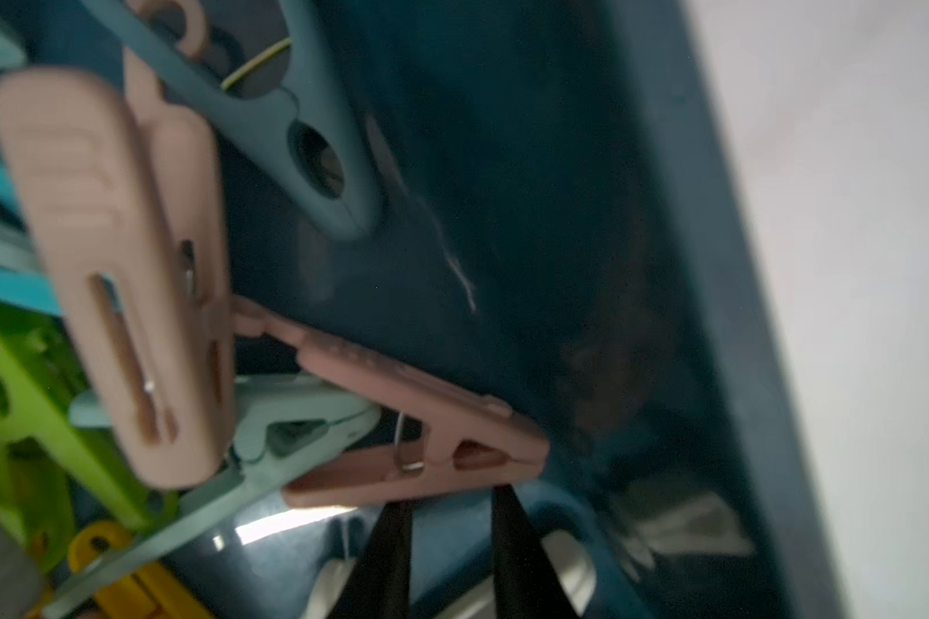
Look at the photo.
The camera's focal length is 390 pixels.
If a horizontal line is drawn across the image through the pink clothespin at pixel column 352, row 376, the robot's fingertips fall below it.
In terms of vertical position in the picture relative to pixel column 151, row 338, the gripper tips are further down.
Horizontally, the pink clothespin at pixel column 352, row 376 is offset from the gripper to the left.
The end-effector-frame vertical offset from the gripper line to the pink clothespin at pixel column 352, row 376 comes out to 4.0 centimetres up.
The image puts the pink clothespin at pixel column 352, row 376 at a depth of 7.5 centimetres.
